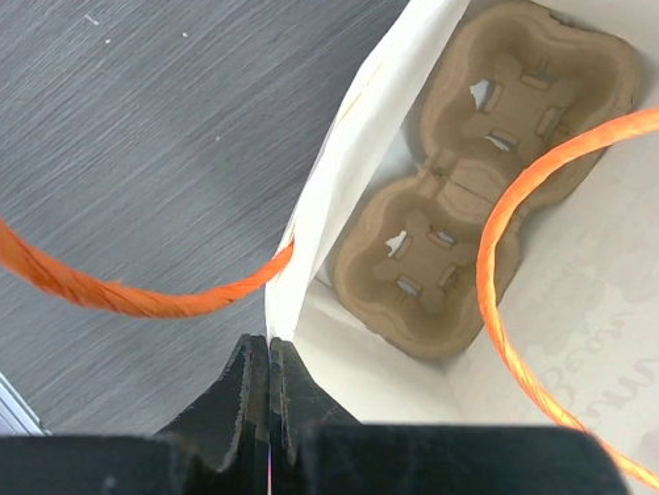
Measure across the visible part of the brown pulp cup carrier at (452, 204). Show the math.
Real span ≈ 16.3 cm
Endpoints: (370, 326), (572, 28)
Span in pixels = √((572 - 370)² + (326 - 28)²) = 360 px
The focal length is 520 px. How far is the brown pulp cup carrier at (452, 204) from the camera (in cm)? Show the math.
Distance from the camera = focal length × real span / span in pixels = 520 × 16.3 / 360 = 23.5 cm
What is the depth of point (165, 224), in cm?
39.1
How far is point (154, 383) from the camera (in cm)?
42.6
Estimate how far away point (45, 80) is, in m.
0.372
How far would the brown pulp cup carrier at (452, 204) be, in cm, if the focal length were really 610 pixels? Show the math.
Distance from the camera = focal length × real span / span in pixels = 610 × 16.3 / 360 = 27.6 cm
